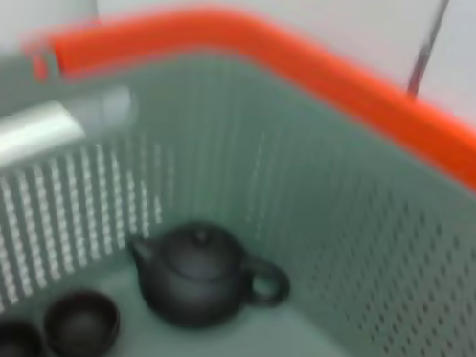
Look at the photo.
The width across the dark teapot works out to 8.1 cm.
The photo places the dark teapot at a depth of 38.0 cm.
The dark teapot at (x=196, y=274) lies at a distance from the black handle at (x=259, y=267) of about 5.0 cm.
